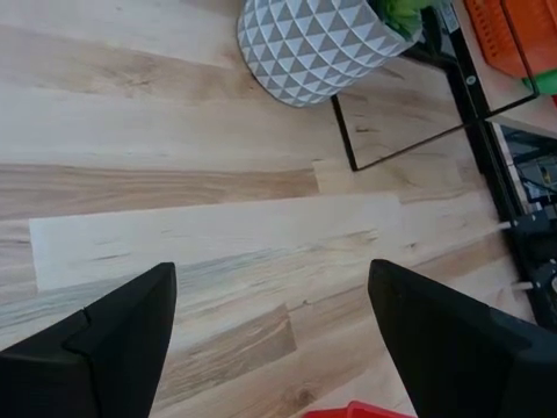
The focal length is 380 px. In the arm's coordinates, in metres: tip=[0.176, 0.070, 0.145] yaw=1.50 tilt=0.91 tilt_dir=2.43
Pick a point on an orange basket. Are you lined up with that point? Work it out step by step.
Orange basket: pixel (550, 53)
Spot straight below the gripper: (96, 312)
Offset right in the picture ≈ 0.327 m
Offset up in the picture ≈ 0.236 m
Picture right, in the arm's axes = (cos(yaw), sin(yaw)) = (cos(1.50), sin(1.50)) = (0.071, 0.997)
Picture up, in the arm's axes = (-sin(yaw), cos(yaw)) = (-0.997, 0.071)
Move = offset right × picture right + offset up × picture up = 0.327 × (0.071, 0.997) + 0.236 × (-0.997, 0.071) = (-0.212, 0.343) m
Target = tip + move = (0.176, 0.070) + (-0.212, 0.343) = (-0.036, 0.413) m
Distance to move = √((-0.212)² + 0.343²) = 0.403 m
Lined up (within 0.02 m)? 0.403 ≥ 0.02, so no
